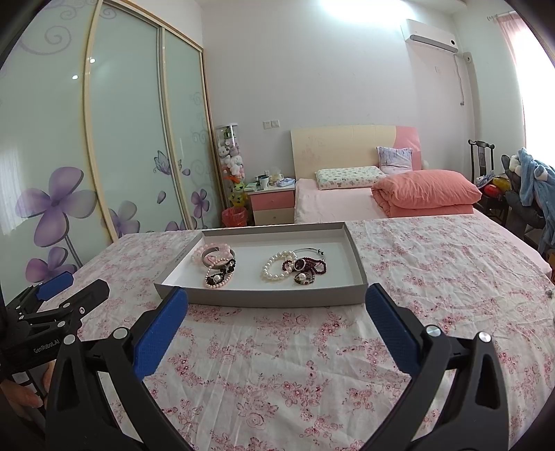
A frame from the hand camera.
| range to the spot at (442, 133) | 188 centimeters |
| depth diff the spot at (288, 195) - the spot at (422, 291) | 180 centimeters |
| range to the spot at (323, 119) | 206 centimeters |
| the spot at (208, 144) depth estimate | 216 centimeters |
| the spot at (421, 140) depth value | 197 centimeters |
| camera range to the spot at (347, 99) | 193 centimeters |
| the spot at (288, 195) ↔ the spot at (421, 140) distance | 175 centimeters |
